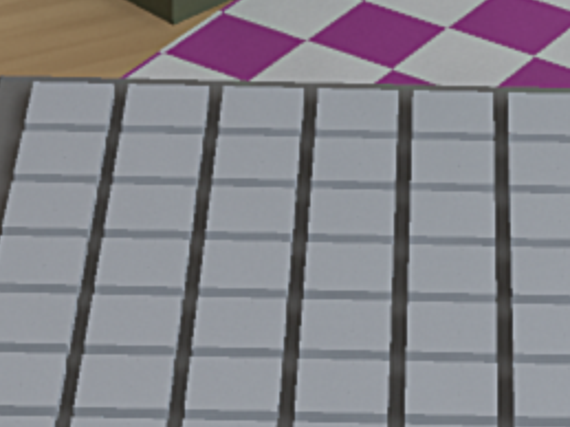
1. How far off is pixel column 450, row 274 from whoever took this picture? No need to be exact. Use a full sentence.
From where the picture was taken, pixel column 450, row 274 is about 24 in away.
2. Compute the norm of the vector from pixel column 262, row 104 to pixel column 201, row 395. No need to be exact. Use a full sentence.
Between pixel column 262, row 104 and pixel column 201, row 395, the distance is 4 in.
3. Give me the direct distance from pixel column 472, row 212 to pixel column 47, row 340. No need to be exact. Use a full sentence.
The distance of pixel column 472, row 212 from pixel column 47, row 340 is about 3 in.
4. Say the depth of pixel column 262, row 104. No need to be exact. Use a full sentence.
Pixel column 262, row 104 is at a depth of 26 in.
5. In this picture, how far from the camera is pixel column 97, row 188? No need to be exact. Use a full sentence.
The depth of pixel column 97, row 188 is 25 in.
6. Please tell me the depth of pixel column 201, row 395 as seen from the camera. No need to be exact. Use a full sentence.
The camera's distance to pixel column 201, row 395 comes out to 23 in.
